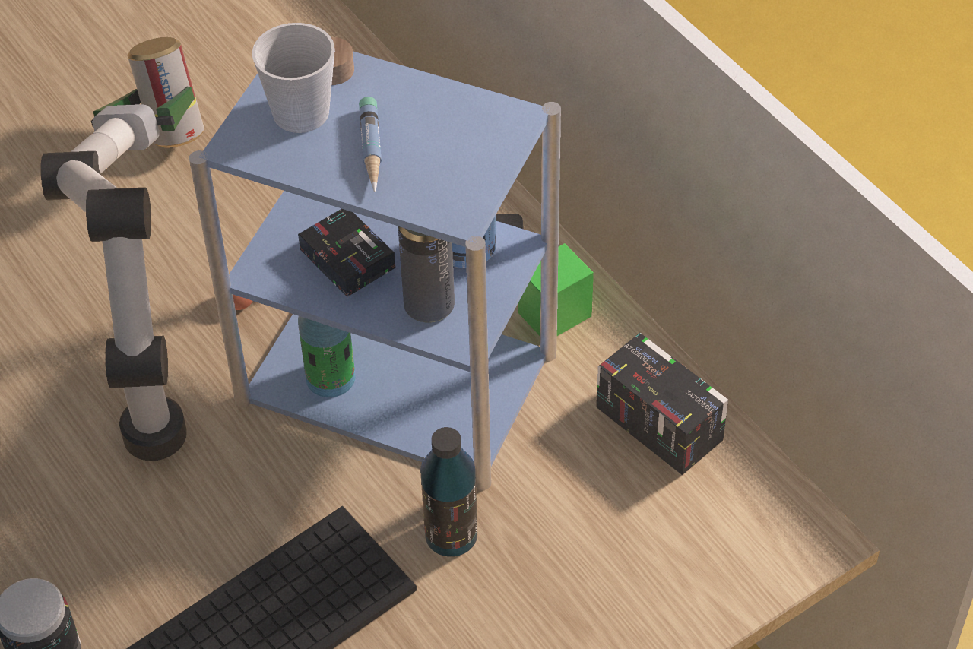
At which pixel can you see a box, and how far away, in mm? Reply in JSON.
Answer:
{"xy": [661, 403], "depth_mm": 2169}

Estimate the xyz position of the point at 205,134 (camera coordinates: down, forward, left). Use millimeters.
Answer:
(-239, 2540, 354)

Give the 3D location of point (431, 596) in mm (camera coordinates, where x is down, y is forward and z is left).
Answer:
(285, 2111, 58)

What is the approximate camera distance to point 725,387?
265.4 centimetres

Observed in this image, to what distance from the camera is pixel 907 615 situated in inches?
99.38

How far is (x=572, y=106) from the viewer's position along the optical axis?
2645 mm

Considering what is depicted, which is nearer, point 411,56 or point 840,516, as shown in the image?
point 840,516

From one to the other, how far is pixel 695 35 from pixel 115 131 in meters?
0.681

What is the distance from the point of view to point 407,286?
2.044m

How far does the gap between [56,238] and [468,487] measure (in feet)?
2.243

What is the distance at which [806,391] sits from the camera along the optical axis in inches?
97.27

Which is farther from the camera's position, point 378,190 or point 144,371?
point 144,371

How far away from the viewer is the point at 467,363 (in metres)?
2.046

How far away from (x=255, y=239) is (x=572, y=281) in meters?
0.366

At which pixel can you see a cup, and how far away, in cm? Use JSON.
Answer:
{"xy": [296, 74], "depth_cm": 200.0}

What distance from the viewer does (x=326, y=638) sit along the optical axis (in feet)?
6.775

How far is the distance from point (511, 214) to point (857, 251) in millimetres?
439

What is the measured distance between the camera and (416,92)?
2.018 meters

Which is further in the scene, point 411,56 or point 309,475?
point 411,56
